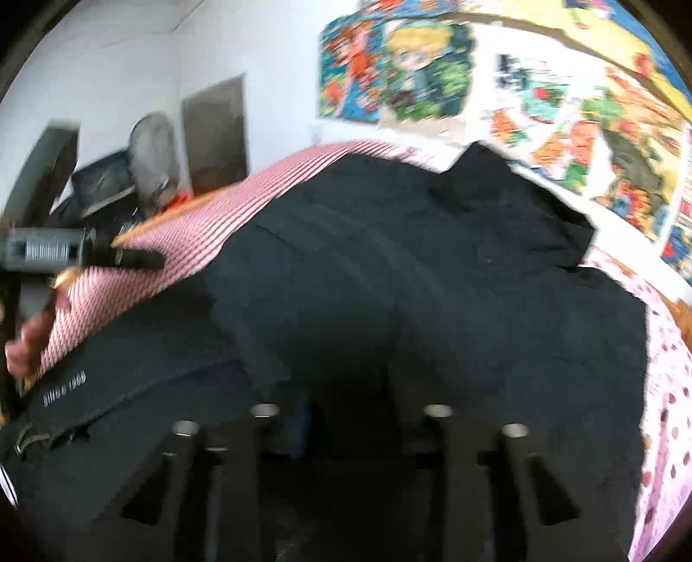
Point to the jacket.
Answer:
[411, 268]

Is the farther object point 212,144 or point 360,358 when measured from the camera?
point 212,144

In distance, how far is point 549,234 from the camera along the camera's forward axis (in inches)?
11.44

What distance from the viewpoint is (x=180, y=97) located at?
1136 mm

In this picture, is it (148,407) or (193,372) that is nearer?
(148,407)

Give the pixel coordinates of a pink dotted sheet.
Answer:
[666,389]

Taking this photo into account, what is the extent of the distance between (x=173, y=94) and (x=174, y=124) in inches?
9.40

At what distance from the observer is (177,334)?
0.17 m

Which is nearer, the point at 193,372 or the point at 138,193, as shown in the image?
the point at 193,372

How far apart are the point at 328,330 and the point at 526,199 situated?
330 mm

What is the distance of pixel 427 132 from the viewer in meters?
0.59

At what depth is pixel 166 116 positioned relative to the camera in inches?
51.95

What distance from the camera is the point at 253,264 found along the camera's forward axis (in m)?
0.23

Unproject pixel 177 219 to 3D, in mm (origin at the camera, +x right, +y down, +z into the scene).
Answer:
(-250, -102, 323)

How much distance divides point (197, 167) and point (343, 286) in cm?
174.5

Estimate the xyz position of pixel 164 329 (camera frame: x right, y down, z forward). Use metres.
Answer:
(-0.146, 0.032, 0.173)

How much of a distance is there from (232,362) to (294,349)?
1.69 inches

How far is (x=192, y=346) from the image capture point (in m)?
0.16

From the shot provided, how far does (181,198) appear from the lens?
5.679 feet
